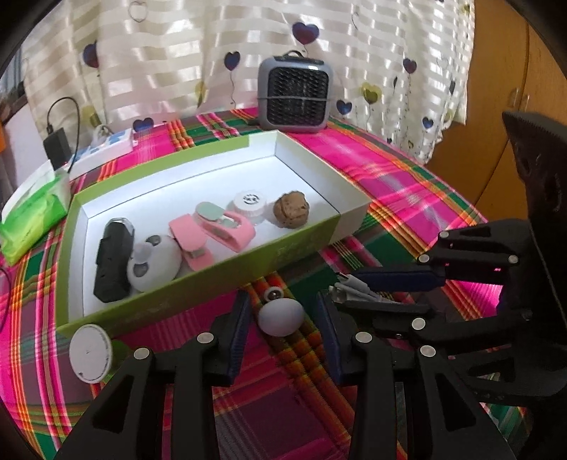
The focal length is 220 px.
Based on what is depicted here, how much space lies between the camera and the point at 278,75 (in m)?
0.257

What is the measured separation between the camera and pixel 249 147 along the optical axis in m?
0.233

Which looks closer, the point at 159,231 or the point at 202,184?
the point at 159,231

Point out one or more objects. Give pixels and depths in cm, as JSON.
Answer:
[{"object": "small white egg-shaped toy", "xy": [281, 316], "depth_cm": 11.3}, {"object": "green box", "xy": [198, 287], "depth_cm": 11.4}, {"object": "plaid tablecloth", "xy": [408, 198], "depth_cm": 23.5}, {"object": "walnut", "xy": [291, 210], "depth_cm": 16.4}]

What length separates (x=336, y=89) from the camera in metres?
0.455

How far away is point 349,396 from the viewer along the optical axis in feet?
0.322

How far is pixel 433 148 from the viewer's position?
0.713m

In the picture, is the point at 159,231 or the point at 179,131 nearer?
the point at 159,231

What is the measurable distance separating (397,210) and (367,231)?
6.1 centimetres

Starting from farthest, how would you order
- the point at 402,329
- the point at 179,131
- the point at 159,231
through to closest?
the point at 179,131 → the point at 159,231 → the point at 402,329

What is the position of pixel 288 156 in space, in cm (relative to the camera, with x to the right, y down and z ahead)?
(0.5, -9.6, 23.8)

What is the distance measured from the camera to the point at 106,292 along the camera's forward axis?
0.108 m

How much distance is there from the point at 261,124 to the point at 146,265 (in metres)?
0.293

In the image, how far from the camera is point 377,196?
229 mm

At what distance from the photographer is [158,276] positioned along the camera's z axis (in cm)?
12.1

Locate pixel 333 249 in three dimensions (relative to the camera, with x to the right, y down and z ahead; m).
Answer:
(0.040, 0.007, 0.172)

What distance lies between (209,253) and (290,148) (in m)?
0.152

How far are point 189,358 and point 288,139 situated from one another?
8.88 inches
